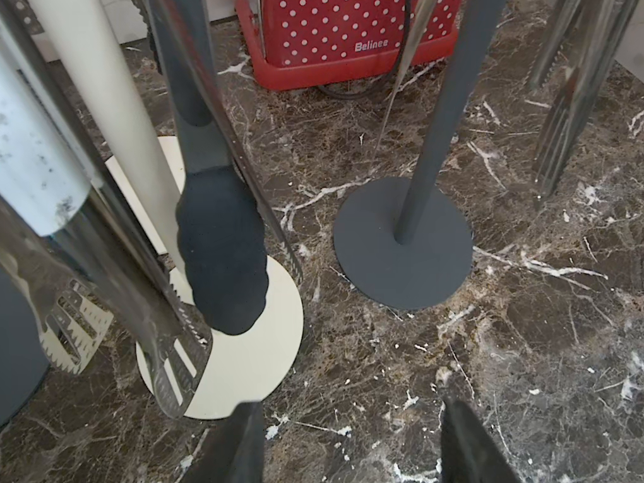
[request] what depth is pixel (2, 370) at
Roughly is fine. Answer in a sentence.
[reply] The depth of pixel (2, 370) is 37 cm.
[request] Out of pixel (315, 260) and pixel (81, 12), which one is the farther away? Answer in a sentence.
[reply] For pixel (315, 260) versus pixel (81, 12), the deeper object is pixel (315, 260).
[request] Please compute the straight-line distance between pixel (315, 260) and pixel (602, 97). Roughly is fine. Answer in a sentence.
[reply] distance from pixel (315, 260) to pixel (602, 97) is roughly 44 cm
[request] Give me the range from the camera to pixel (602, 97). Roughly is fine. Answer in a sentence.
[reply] The range from the camera to pixel (602, 97) is 52 cm.
